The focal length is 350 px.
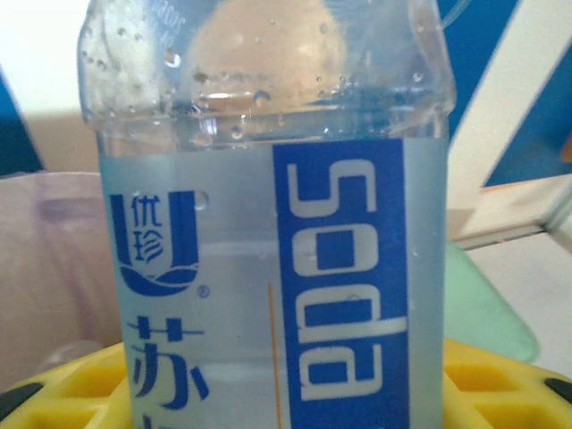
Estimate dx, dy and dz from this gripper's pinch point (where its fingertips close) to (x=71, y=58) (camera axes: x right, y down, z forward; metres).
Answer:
(-0.189, -0.170, 0.209)

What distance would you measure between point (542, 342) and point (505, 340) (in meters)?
0.171

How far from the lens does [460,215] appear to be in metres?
0.688

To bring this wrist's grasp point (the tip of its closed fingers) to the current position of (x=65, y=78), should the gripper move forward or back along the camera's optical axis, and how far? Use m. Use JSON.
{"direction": "forward", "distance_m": 0.218}

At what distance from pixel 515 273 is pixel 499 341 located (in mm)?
275

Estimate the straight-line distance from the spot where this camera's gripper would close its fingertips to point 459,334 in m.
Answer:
0.456

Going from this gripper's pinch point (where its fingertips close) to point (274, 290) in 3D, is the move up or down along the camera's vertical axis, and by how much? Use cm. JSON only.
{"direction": "up", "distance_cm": 2.3}

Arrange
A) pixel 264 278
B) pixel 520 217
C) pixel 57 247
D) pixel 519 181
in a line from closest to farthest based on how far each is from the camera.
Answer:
pixel 264 278 < pixel 57 247 < pixel 519 181 < pixel 520 217

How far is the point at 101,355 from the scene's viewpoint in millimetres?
75

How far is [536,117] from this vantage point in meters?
0.562

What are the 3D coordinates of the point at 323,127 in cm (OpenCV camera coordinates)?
(0.6, -1.5, 6.0)

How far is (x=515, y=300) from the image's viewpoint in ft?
2.051

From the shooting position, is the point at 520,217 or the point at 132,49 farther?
the point at 520,217

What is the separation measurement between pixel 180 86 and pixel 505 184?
74.7 cm

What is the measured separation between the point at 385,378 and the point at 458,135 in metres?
0.556

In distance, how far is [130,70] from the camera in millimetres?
64

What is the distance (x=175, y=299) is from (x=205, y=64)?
0.040 meters

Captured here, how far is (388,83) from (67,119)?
36.3 centimetres

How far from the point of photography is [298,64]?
61mm

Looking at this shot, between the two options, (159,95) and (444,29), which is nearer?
(159,95)

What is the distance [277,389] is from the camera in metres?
0.054

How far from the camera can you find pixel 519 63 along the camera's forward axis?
47.4 centimetres

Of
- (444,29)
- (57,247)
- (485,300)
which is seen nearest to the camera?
(57,247)

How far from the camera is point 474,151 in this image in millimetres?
570

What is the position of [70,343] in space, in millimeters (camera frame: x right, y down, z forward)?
(-257, 154, 413)

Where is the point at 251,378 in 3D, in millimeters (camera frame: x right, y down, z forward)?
(-5, 25, 54)
